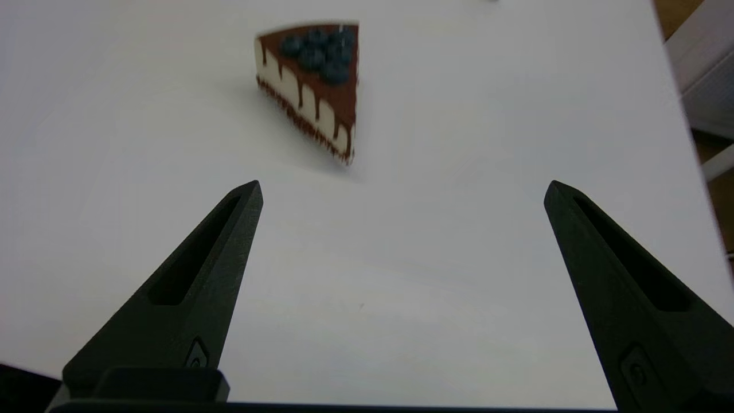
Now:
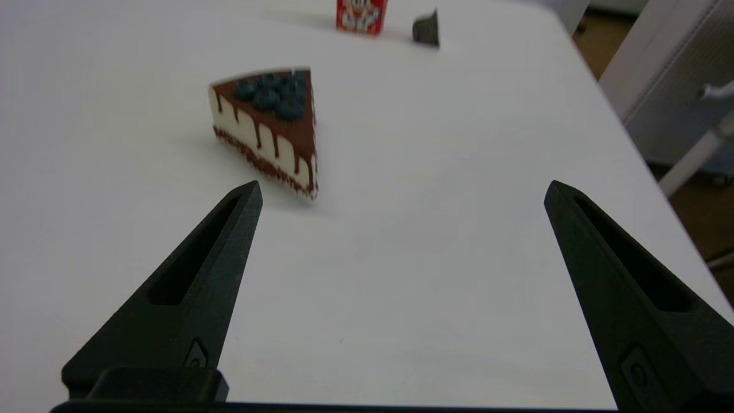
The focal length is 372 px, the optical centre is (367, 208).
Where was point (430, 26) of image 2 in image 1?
out of view
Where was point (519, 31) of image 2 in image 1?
out of view
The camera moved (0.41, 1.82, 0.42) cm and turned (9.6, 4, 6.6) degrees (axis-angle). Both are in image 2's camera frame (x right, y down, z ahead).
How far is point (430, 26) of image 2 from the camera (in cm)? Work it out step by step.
Match in image 1: out of view, so can't triangulate
Depth by eye ≈ 42.2 cm
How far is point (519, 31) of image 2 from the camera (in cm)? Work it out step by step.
Match in image 1: out of view, so can't triangulate
Depth by eye ≈ 52.0 cm
